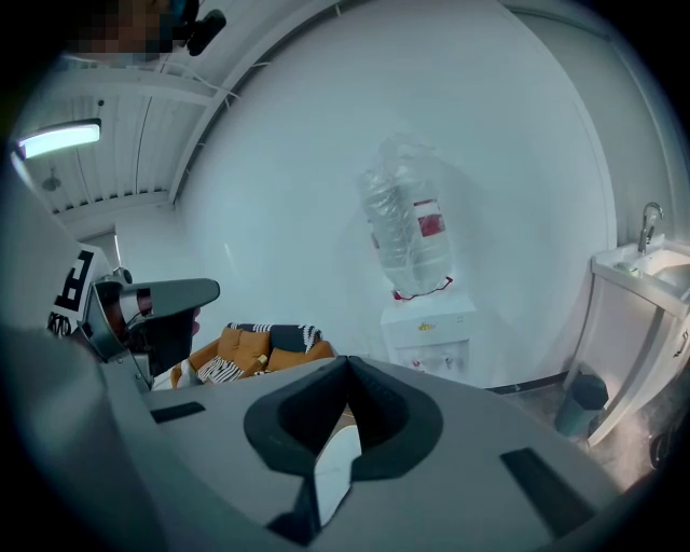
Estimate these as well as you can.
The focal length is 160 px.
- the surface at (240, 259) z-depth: 1.263m
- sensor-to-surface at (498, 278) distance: 0.547m
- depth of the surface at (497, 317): 0.585m
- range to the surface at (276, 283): 1.133m
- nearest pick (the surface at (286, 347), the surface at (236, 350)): the surface at (286, 347)
